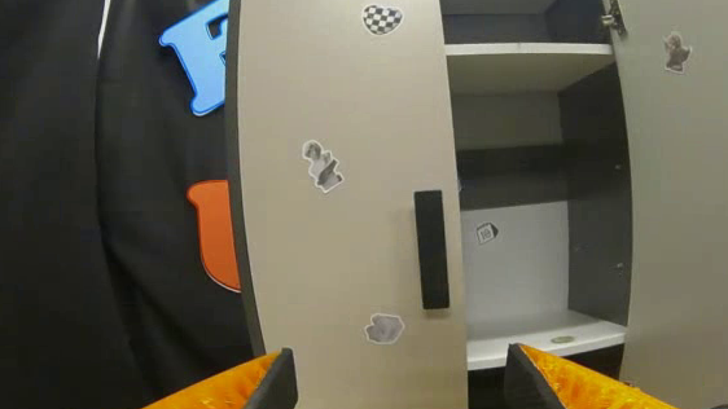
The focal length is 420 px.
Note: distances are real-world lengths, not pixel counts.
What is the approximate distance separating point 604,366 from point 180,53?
1.143 metres

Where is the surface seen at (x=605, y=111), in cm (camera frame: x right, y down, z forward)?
(33.1, -14.2, 48.8)

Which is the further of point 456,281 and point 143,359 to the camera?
point 143,359

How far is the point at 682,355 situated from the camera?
12.65 inches

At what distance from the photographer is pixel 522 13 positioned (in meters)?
0.617

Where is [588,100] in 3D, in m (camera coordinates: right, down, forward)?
(0.335, -0.175, 0.537)

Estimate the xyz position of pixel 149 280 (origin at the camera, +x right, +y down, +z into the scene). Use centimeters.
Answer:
(-54.5, 22.4, 93.8)

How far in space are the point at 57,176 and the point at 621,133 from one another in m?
1.050

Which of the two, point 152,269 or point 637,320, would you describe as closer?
point 637,320

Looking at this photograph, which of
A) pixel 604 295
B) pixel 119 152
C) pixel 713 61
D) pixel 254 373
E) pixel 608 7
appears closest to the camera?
pixel 254 373

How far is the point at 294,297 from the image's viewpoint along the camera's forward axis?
0.466 m

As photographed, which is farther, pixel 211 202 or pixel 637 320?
pixel 211 202

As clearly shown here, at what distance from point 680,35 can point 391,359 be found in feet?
1.697

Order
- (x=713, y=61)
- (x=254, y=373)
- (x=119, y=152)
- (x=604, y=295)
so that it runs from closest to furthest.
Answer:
1. (x=254, y=373)
2. (x=713, y=61)
3. (x=604, y=295)
4. (x=119, y=152)

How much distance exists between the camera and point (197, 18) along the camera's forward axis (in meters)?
0.889

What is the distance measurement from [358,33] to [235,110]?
173mm

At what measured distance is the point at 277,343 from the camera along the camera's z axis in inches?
18.67

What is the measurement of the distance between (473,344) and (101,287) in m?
0.832

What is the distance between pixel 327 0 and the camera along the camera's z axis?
1.421 ft

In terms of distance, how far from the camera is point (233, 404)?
0.109m

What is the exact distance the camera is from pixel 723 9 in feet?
0.690

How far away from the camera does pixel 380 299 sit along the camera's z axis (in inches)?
18.23

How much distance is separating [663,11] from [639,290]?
0.380 meters
